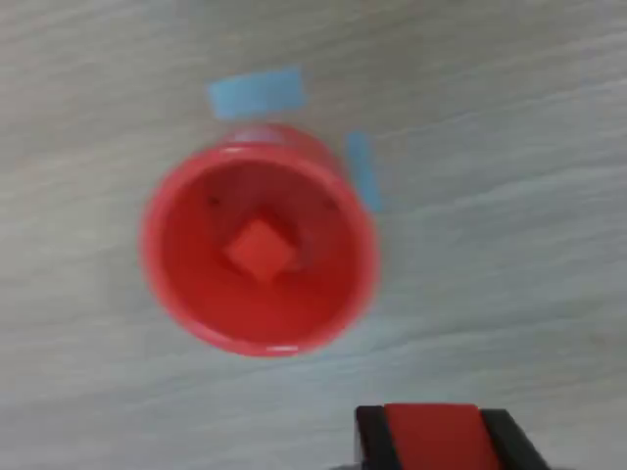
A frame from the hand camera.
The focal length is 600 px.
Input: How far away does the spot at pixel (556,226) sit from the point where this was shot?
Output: 311 millimetres
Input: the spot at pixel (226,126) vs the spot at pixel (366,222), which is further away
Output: the spot at pixel (226,126)
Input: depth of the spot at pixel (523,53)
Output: 276 millimetres
